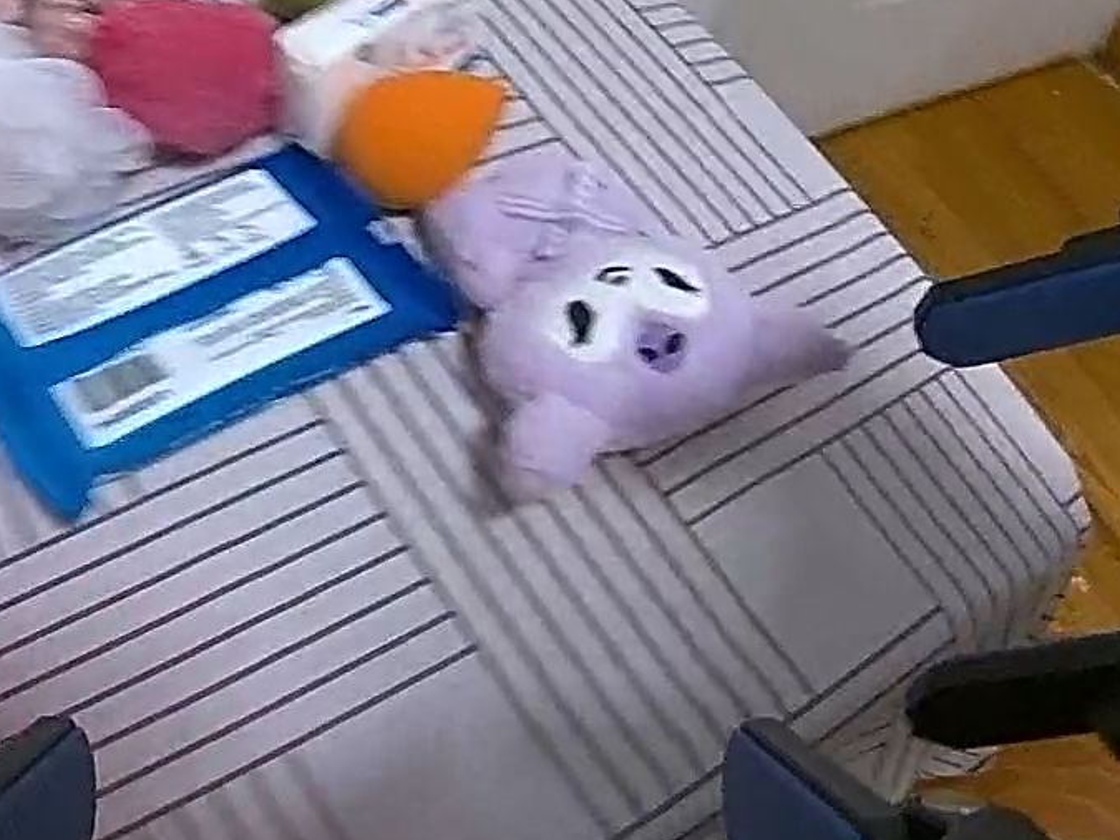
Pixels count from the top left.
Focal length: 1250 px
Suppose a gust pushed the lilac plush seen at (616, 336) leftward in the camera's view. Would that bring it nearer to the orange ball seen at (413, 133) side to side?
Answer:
yes
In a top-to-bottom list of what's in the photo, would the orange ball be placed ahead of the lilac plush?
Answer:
yes
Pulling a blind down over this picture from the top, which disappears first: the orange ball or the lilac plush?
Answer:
the orange ball
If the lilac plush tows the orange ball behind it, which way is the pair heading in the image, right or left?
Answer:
right
